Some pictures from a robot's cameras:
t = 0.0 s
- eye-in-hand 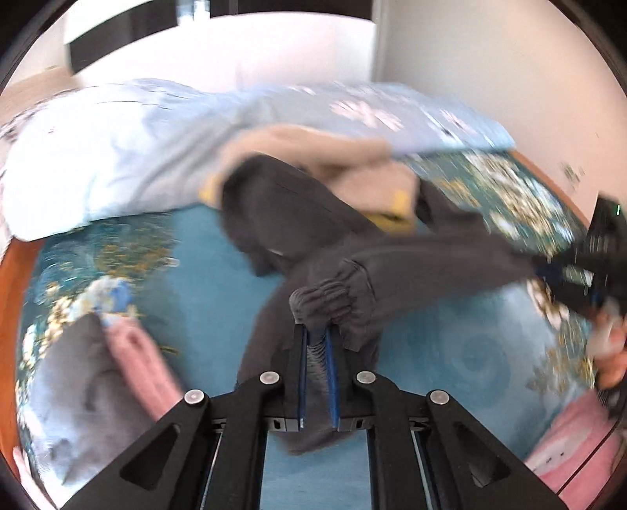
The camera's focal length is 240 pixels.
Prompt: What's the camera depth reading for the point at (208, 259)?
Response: The camera is 37.2 cm from the point at (208, 259).

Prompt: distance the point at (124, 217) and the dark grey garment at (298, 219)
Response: Best guess: 46.9 cm.

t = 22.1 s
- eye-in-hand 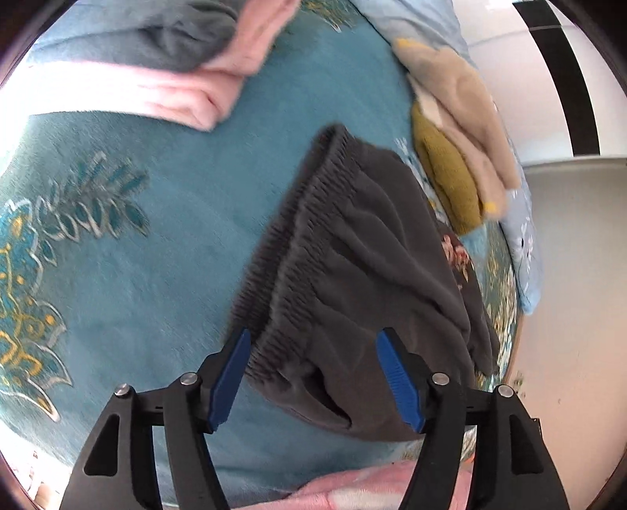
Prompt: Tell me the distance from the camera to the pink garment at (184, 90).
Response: Somewhere near 12.5 cm.

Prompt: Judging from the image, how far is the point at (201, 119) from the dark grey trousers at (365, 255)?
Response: Best guess: 18.4 cm.

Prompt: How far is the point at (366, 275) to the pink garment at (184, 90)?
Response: 22.1 cm

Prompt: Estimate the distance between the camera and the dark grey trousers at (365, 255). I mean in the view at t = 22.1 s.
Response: It's 21.0 cm away.

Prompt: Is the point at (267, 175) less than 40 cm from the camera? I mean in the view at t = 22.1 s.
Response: yes

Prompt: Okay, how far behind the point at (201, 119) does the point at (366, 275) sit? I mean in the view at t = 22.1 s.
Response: By about 6.3 cm.

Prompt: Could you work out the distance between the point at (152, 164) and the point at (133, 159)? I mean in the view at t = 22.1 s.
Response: About 2.0 cm.

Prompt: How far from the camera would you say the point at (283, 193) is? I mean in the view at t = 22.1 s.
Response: The depth is 22.2 cm.

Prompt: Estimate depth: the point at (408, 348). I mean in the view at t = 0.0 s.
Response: Looks like 28.9 cm.

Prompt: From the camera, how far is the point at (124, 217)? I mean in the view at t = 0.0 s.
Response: It's roughly 43.9 cm from the lens.

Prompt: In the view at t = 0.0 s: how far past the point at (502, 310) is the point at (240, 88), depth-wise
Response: The point at (240, 88) is farther by 82.8 cm.

